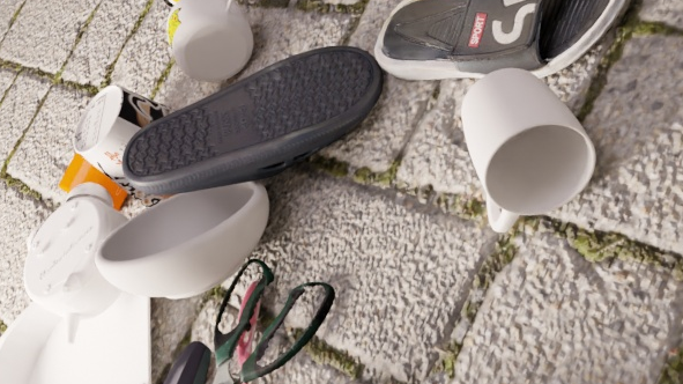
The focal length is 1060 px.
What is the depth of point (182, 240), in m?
0.99
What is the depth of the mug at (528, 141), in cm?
79.2
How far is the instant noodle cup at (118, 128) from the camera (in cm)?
118.2
